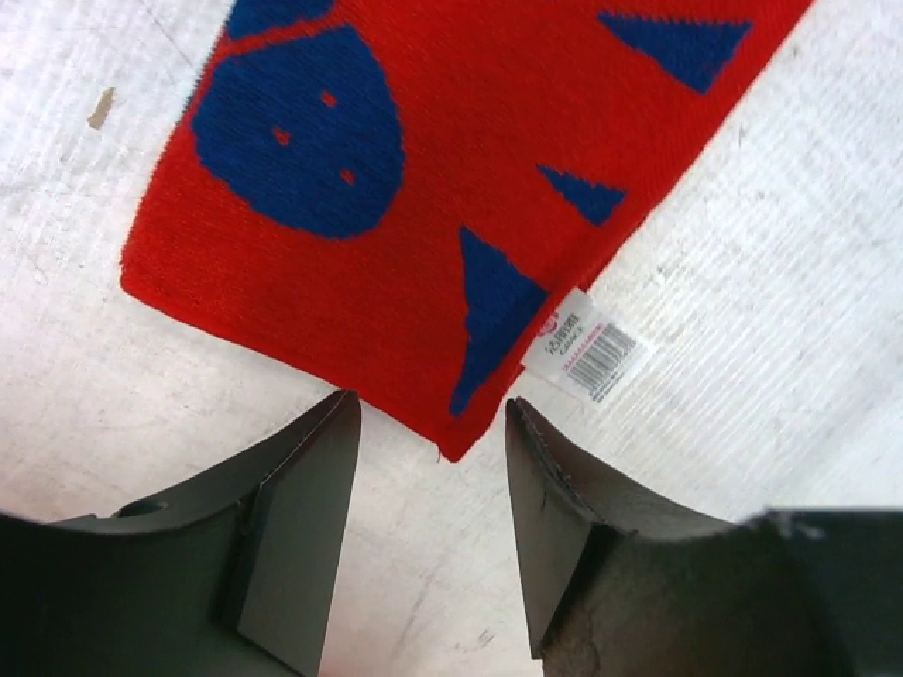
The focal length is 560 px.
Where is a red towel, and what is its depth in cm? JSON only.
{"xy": [390, 179], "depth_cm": 15.5}
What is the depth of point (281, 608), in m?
0.087
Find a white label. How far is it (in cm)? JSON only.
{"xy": [584, 353], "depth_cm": 18.6}
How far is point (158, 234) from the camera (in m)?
0.147
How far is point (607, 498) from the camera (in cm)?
8.2
